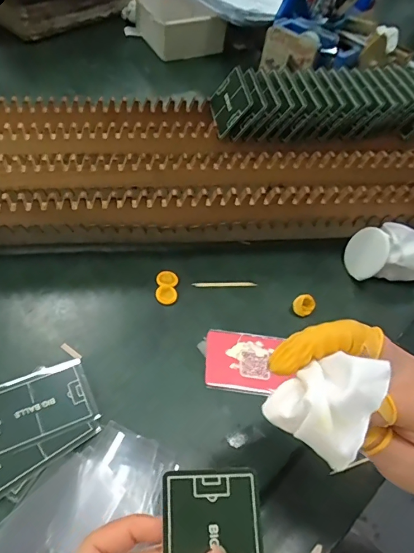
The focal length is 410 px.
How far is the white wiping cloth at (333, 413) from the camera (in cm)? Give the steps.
Opposite edges: (387, 361), (314, 452)
Real size ≈ 5.7 cm
Size in the image = √((387 - 314)² + (452 - 361)²) = 117 px
Distance = focal length · real size / size in the image = 410 · 5.7 / 117 = 20.0 cm
